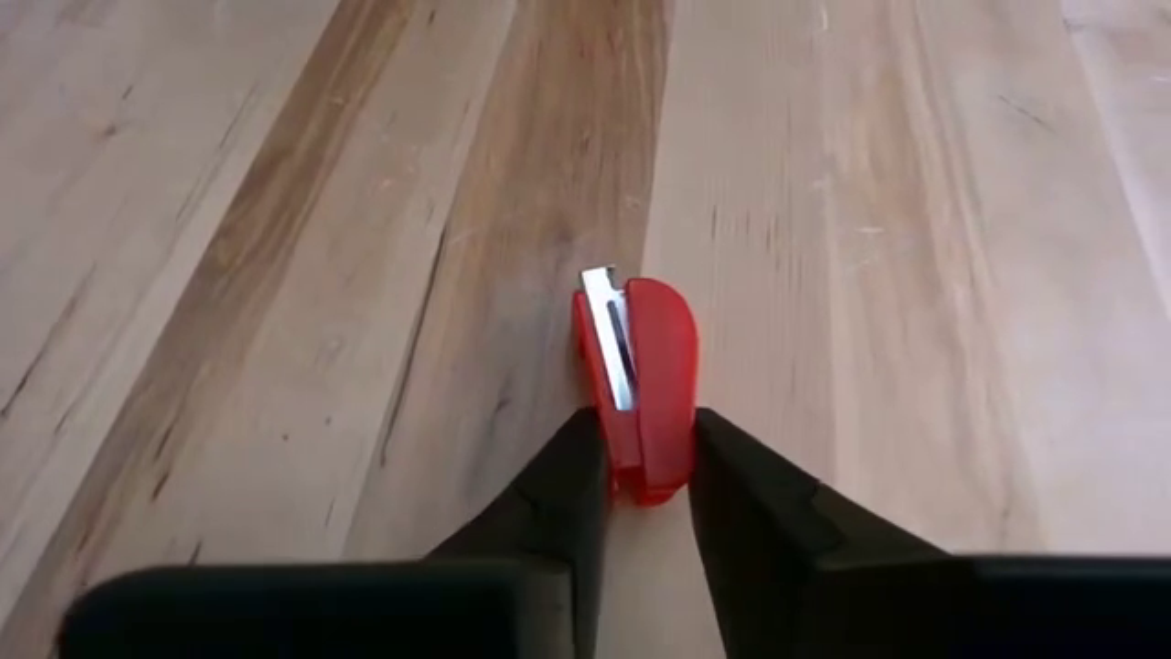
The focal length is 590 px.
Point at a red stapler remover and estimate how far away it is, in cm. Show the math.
Pixel: (632, 321)
Opposite edges: (625, 286), (674, 490)
Apparent size = sqrt((674 - 625)^2 + (490 - 286)^2) = 210 px
True size: about 3.8 cm
Depth = focal length * true size / apparent size = 590 * 3.8 / 210 = 10.7 cm
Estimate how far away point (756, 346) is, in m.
0.127
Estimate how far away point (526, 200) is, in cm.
13.4
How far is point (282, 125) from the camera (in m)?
0.133
